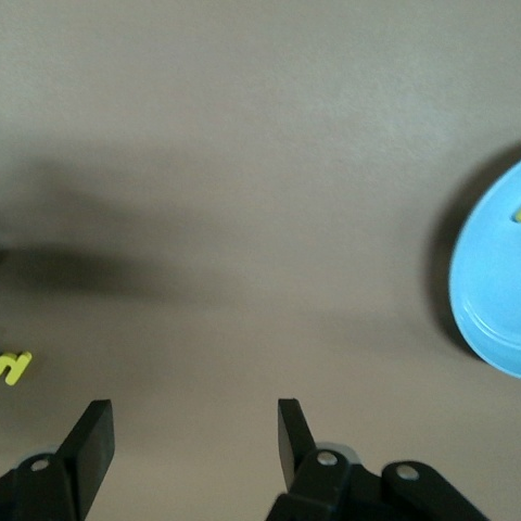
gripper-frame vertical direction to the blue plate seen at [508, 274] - up
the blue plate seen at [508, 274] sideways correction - right by 24 cm
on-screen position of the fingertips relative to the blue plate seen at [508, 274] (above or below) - below
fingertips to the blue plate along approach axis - 17 cm
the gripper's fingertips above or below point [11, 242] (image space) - below
